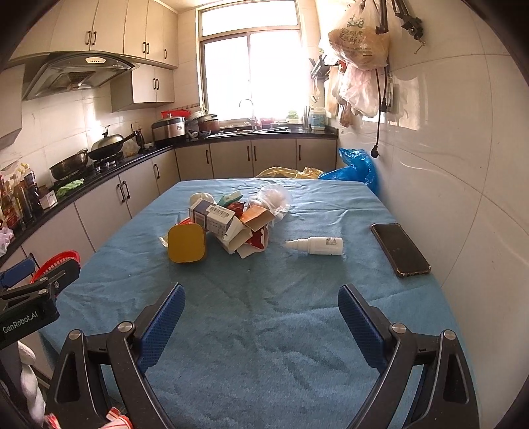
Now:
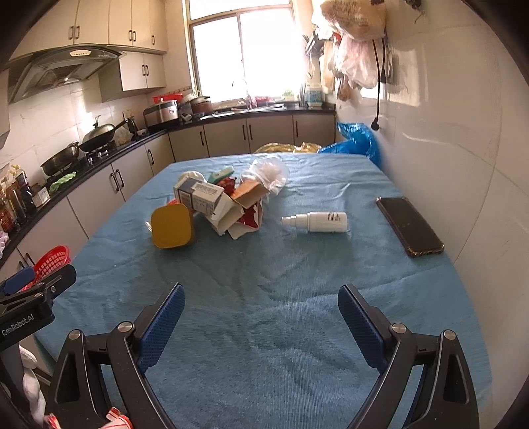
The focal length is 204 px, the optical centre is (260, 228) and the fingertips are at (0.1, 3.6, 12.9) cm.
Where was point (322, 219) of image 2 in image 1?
[320, 243]
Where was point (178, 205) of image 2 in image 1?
[192, 225]
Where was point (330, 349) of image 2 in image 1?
[325, 353]
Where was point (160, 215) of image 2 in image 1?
[175, 233]
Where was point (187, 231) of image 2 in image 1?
[200, 249]
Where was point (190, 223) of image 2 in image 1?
[203, 242]
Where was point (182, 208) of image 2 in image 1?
[196, 228]
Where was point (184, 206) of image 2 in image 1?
[199, 226]
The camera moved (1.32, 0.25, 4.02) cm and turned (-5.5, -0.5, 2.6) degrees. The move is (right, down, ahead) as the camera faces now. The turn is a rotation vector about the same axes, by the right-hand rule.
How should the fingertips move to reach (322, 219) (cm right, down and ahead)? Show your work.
Same point in image 1: (320, 243)
Lens distortion: small
Corrected for the turn = (320, 243) rotated by (5.5, 0.5, -2.6) degrees = (322, 221)
Parallax in y = 221 - 219 = 2 px, too small to triangulate
Depth by eye ~ 29.0 cm
Right of the camera ~ 9.1 cm
Down from the camera ~ -1.3 cm
From the fingertips = (right, down, depth) - fingertips = (9.1, -1.3, 29.0) - (0.1, 3.6, 12.9) = (9.0, -4.9, 16.1) cm
Would the fingertips close on that exact spot? no
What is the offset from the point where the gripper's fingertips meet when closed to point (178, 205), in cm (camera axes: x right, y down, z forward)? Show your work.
Same point in image 1: (192, 225)
Lens distortion: too large to triangulate
Depth by eye ~ 28.5 cm
Right of the camera ~ -12.2 cm
Down from the camera ~ -3.4 cm
From the fingertips = (right, down, depth) - fingertips = (-12.2, -3.4, 28.5) - (0.1, 3.6, 12.9) = (-12.3, -7.0, 15.6) cm
Would the fingertips close on that exact spot? no
